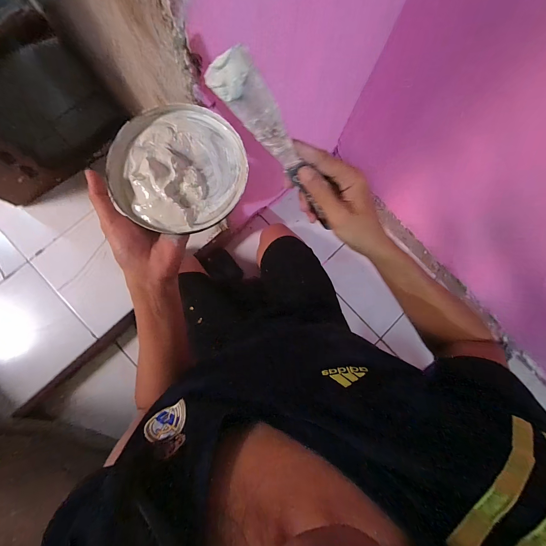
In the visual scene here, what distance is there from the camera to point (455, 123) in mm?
725

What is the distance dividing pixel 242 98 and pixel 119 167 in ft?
0.532

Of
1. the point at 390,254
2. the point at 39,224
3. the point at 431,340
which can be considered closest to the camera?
the point at 390,254

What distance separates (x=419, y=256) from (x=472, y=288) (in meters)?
0.204

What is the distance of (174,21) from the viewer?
0.269 meters

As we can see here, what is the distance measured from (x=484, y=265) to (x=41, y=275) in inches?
52.19

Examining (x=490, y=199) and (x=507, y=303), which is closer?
(x=490, y=199)

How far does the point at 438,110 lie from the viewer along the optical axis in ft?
2.454

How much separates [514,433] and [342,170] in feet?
0.801

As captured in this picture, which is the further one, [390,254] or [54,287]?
[54,287]

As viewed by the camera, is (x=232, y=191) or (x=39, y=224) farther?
(x=39, y=224)

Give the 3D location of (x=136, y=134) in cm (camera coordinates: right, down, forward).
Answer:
(-15.5, -15.8, 32.4)

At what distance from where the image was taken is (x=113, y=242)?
0.948ft

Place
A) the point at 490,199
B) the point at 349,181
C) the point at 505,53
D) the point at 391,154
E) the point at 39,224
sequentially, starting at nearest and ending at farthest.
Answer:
the point at 349,181, the point at 505,53, the point at 490,199, the point at 39,224, the point at 391,154

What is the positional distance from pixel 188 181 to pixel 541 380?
4.136ft

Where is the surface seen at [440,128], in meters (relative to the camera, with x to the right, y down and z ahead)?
(0.453, -0.390, 0.765)

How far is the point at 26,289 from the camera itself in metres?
0.822

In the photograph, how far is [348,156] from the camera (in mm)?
1006

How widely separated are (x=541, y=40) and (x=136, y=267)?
743mm

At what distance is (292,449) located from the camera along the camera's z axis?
202 mm

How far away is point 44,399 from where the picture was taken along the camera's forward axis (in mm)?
762

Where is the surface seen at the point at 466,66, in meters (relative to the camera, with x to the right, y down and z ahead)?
(0.430, -0.459, 0.631)

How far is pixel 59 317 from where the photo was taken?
878 millimetres
